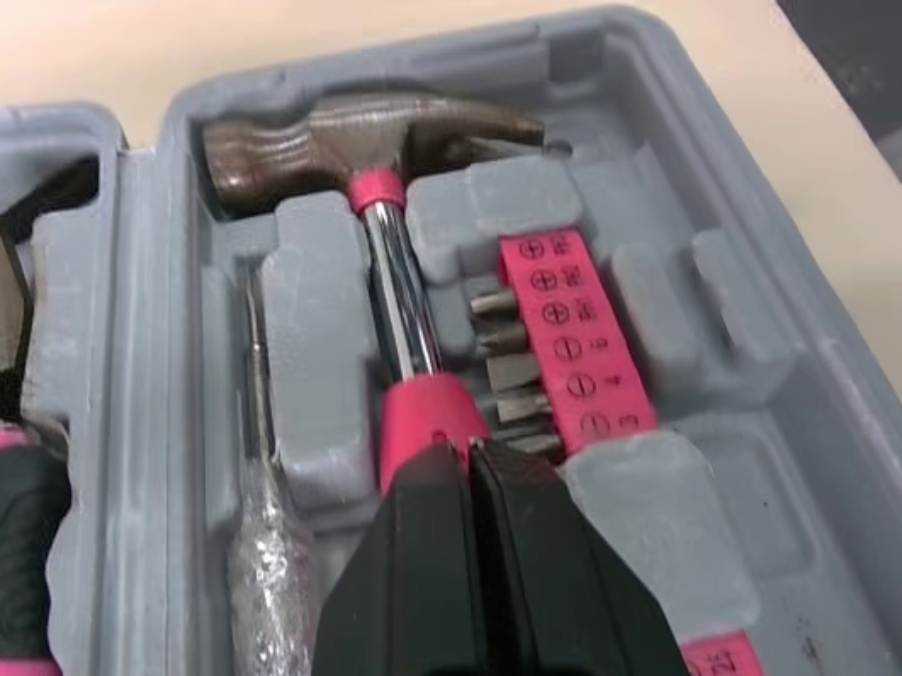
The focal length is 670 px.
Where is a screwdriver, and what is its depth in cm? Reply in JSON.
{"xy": [270, 556], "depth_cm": 11.0}
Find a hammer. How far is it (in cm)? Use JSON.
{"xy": [360, 145], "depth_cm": 14.6}
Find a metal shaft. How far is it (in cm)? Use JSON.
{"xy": [410, 347], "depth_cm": 12.3}
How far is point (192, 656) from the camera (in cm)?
9.7
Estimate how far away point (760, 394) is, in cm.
12.0
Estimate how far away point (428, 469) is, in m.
0.08
